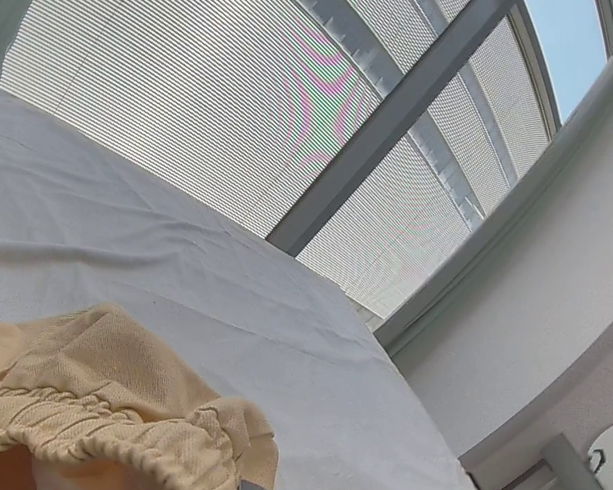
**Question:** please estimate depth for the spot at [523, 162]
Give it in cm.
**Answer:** 212.3cm

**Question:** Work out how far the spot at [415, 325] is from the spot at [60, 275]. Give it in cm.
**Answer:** 203.6cm

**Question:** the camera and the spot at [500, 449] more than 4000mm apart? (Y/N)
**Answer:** N

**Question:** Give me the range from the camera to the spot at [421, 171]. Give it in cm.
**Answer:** 173.4cm

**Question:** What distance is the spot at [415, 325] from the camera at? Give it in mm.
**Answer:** 2128mm

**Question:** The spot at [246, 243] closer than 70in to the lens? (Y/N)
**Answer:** Y

